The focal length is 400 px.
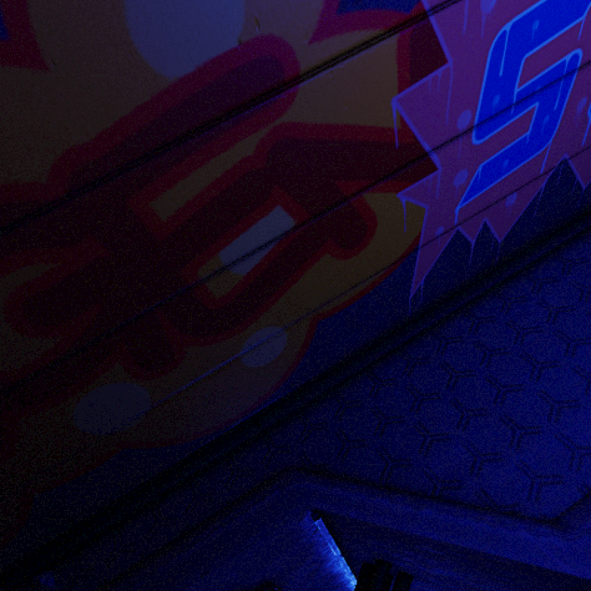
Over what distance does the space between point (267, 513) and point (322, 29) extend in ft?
11.1

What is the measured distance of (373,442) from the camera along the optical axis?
3.61m

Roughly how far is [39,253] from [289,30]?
170cm

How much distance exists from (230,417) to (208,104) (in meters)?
2.67

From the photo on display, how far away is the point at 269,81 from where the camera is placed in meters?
2.14

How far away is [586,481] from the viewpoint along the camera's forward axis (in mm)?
3138

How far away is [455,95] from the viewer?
288 cm

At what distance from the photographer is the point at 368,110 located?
8.43 feet

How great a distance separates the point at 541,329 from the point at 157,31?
4.03 metres

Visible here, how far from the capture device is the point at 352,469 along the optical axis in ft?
11.4

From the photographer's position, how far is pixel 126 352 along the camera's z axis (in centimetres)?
261

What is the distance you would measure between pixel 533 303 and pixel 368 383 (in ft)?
6.09

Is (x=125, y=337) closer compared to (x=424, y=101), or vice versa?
(x=125, y=337)

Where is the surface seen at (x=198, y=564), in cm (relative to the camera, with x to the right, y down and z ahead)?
(-79, 217, 305)

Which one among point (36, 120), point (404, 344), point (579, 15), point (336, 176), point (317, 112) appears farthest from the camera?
point (404, 344)

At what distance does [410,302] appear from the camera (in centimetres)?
411

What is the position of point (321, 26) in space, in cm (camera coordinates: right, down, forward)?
(12, -136, 213)

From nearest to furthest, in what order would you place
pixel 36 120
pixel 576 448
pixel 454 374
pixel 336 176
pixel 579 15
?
1. pixel 36 120
2. pixel 336 176
3. pixel 579 15
4. pixel 576 448
5. pixel 454 374

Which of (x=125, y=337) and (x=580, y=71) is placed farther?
(x=580, y=71)

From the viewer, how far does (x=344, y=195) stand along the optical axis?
2.86 m

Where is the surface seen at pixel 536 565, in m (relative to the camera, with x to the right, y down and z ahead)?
(1.59, 1.80, 2.75)

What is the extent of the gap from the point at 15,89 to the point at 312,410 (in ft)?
11.0

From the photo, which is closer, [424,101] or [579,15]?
[424,101]
